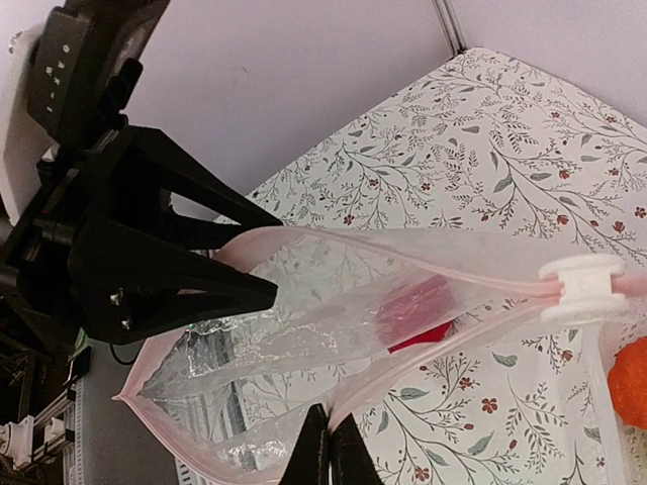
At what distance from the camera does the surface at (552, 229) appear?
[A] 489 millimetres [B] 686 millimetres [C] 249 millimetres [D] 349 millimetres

D

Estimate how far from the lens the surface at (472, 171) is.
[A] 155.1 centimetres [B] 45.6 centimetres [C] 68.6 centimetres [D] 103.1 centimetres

B

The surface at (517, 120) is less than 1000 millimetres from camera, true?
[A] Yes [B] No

A

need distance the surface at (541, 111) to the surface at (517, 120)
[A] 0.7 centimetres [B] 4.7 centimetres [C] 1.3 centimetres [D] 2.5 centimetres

B

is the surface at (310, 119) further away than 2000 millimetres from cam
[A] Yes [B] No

B

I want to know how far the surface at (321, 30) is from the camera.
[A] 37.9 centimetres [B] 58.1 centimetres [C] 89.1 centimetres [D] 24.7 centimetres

B

